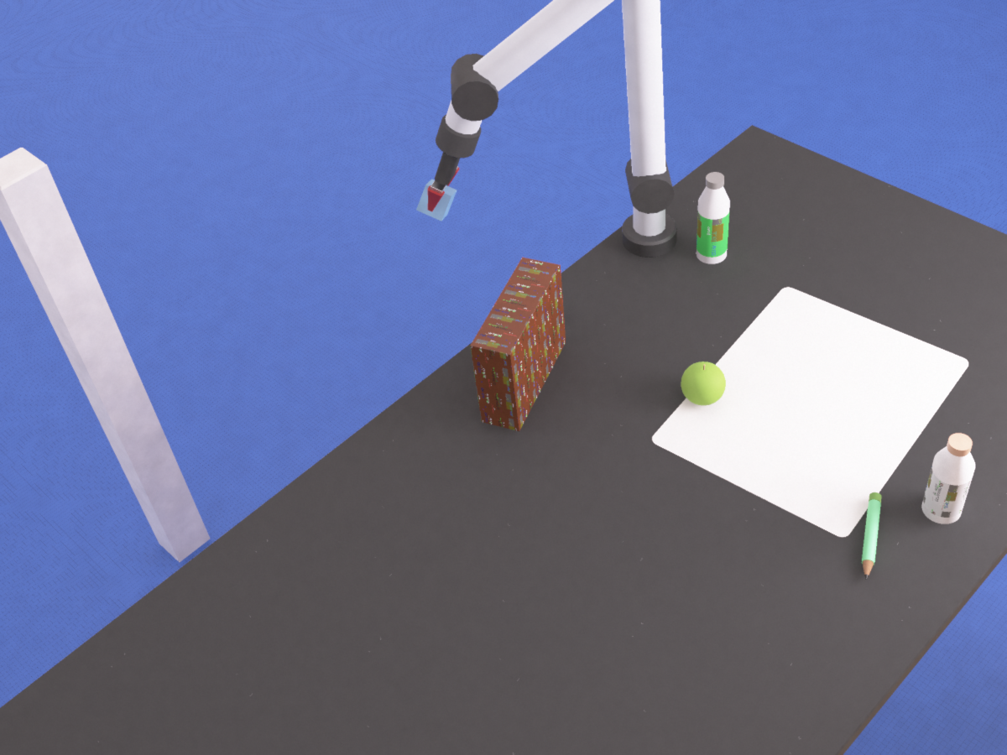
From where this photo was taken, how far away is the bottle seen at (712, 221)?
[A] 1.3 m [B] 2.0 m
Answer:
[B] 2.0 m
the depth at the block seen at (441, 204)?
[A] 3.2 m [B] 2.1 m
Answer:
[B] 2.1 m
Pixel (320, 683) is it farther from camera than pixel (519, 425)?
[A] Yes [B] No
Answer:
[B] No
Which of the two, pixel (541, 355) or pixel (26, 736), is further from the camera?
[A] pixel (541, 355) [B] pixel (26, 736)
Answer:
[A] pixel (541, 355)
